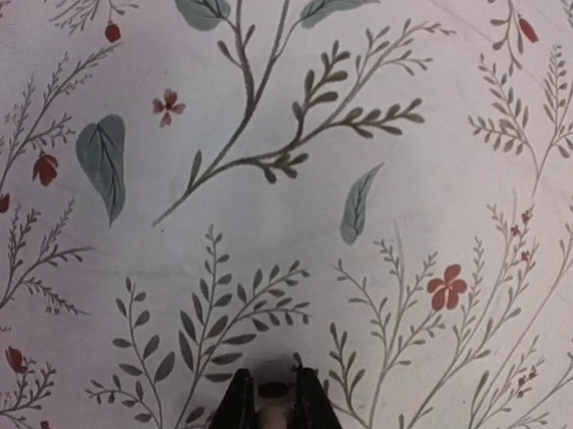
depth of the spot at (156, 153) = 9.6 centimetres
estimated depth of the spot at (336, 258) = 9.7 centimetres
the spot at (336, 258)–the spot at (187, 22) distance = 8.8 centimetres
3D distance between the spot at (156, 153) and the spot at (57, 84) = 5.0 centimetres
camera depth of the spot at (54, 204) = 9.6 centimetres
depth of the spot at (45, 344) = 9.7 centimetres
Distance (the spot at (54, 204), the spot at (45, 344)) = 5.2 centimetres
